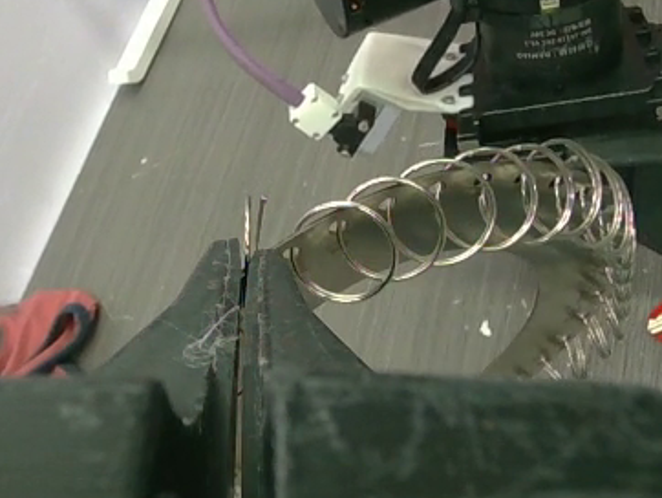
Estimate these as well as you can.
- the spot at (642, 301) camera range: 42 centimeters
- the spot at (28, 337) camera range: 66 centimeters
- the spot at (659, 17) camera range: 49 centimeters
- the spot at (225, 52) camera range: 74 centimeters
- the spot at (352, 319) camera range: 52 centimeters
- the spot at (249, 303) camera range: 11 centimeters
